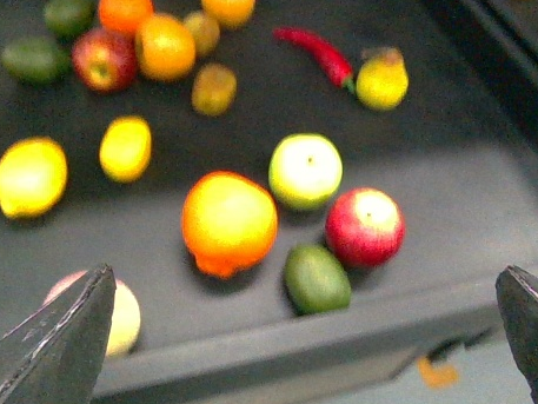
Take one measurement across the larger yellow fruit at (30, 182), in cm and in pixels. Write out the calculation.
True size ≈ 8.5 cm
Edges: (30, 138), (30, 218)
Apparent size = 218 − 138 = 80 px
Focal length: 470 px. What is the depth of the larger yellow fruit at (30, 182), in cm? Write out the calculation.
Depth = focal length × true size ÷ apparent size = 470 × 8.5 ÷ 80 = 49.9 cm
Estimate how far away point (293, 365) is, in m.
0.371
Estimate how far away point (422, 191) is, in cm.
59.7
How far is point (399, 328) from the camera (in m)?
0.380
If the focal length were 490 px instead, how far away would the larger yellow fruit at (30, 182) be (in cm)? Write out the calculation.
Depth = focal length × true size ÷ apparent size = 490 × 8.5 ÷ 80 = 52.1 cm
